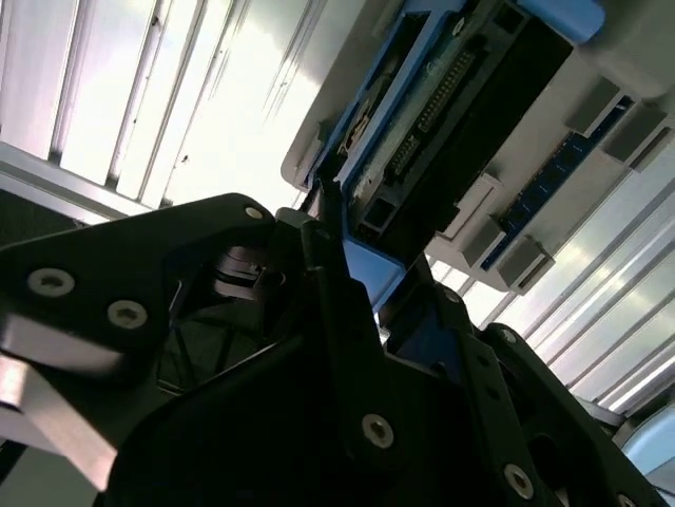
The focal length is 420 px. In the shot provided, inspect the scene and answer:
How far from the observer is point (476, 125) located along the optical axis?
0.336 feet

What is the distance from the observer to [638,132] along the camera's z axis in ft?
0.855

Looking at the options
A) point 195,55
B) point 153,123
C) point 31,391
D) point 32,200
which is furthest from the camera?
point 32,200

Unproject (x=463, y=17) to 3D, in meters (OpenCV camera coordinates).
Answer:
(0.033, -0.060, 0.107)

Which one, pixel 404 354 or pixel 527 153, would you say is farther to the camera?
pixel 527 153

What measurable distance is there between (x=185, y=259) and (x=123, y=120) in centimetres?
23.6

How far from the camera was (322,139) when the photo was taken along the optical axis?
0.267m

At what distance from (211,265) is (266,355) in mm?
35

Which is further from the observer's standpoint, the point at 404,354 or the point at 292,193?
the point at 292,193

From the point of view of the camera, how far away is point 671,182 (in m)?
0.299

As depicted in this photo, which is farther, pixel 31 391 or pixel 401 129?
pixel 401 129

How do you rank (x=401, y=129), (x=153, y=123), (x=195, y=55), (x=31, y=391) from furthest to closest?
(x=153, y=123) → (x=195, y=55) → (x=401, y=129) → (x=31, y=391)

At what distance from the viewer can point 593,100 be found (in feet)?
0.851

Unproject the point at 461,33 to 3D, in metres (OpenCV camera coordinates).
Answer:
(0.032, -0.055, 0.104)

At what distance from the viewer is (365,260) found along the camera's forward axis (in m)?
0.117

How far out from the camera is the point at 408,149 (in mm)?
112

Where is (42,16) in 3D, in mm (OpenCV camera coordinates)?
(-174, -140, 246)

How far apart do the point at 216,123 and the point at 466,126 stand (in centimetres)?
21.5

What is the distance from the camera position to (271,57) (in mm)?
258

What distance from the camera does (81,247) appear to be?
0.240ft

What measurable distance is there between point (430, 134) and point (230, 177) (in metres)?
0.214

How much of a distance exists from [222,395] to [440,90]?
0.087m

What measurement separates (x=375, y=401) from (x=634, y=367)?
1.404ft
